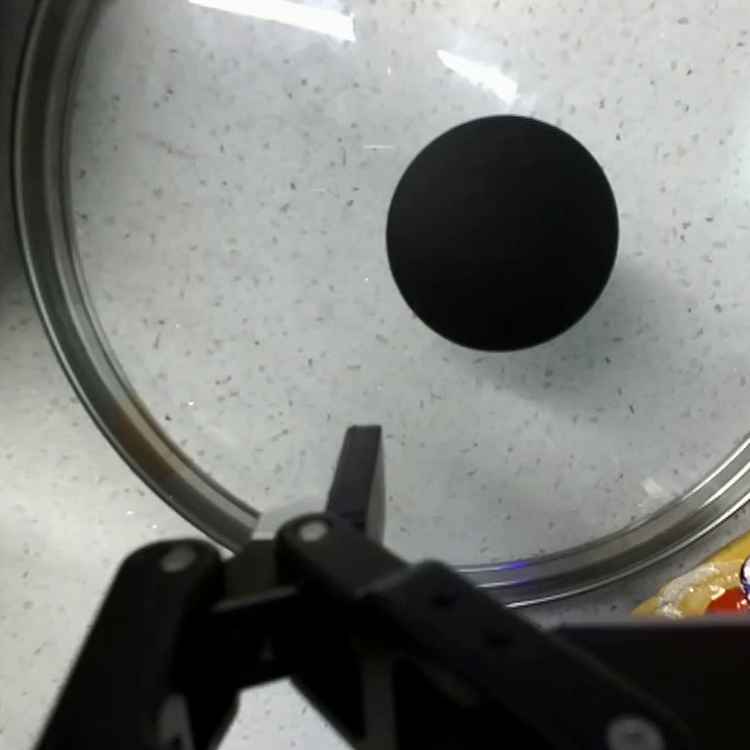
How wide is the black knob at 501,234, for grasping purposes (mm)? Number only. 56
